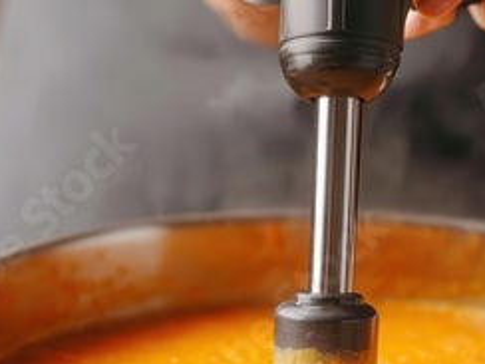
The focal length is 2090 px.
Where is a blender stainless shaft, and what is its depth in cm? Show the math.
Location: (334, 195)
Endpoints: (330, 293), (340, 98)
Size in pixels = √((340 - 330)² + (293 - 98)²) = 195 px
Physical size ≈ 6.1 cm
Distance from the camera = focal length × physical size / size in pixels = 2090 × 6.1 / 195 = 65.4 cm
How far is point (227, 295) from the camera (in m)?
0.820
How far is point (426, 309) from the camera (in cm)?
81.7
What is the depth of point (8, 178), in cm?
96.9
